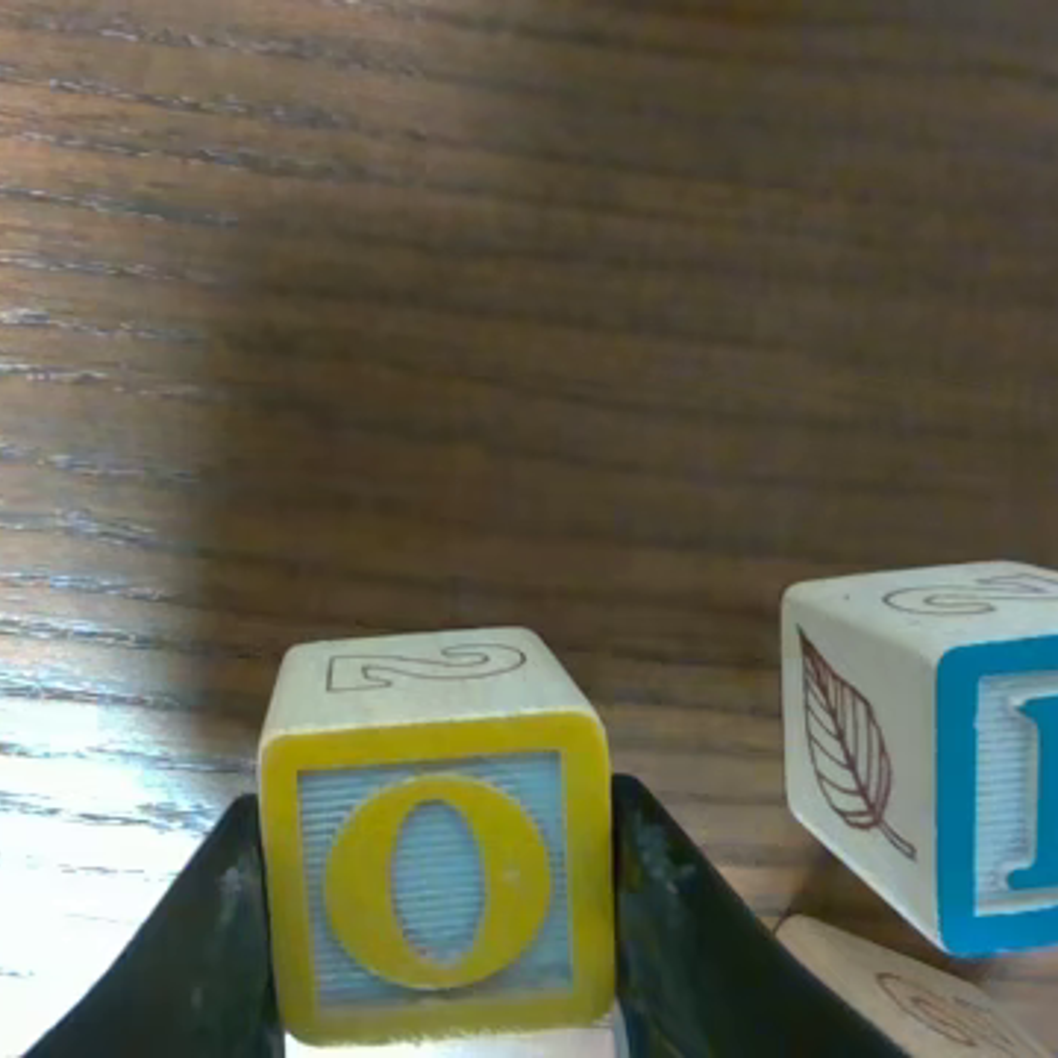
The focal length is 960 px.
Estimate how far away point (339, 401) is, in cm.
10.6
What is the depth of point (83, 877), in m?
0.11
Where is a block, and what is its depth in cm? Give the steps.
Position in the image: (436, 747)
Endpoints: (267, 848), (609, 821)
Size in the image = sqrt((609 - 267)^2 + (848 - 821)^2) = 343 px
Actual size ≈ 3.0 cm
Depth = focal length * actual size / size in the image = 960 * 3.0 / 343 = 8.4 cm
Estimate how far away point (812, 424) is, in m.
0.11
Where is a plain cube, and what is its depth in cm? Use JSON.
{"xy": [933, 1012], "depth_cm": 11.0}
